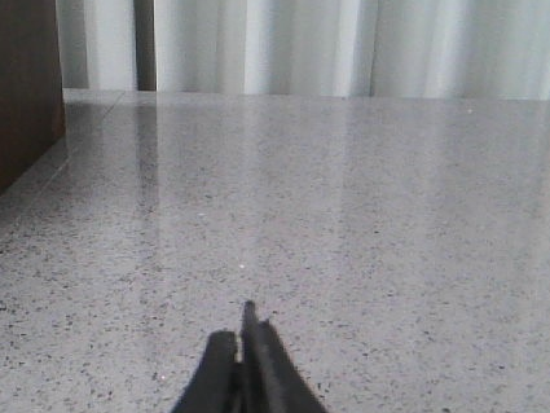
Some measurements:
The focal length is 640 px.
how far away is the spot at pixel (x=108, y=31) from the camera in this shot
[A] 76 centimeters [B] 153 centimeters [C] 310 centimeters [D] 628 centimeters
Answer: A
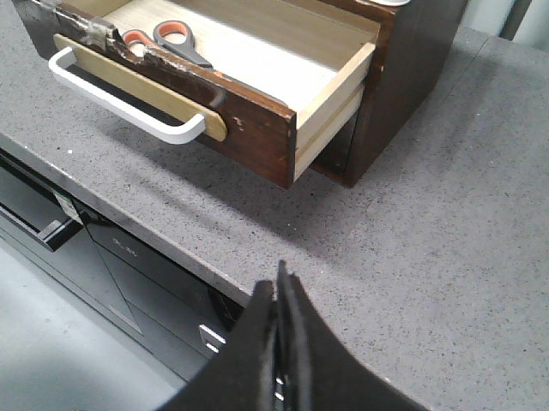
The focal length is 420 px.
how far away is the spot at pixel (x=196, y=78) from the camera in this shot
[A] 90 centimeters [B] 53 centimeters [C] 31 centimeters [D] 155 centimeters
Answer: C
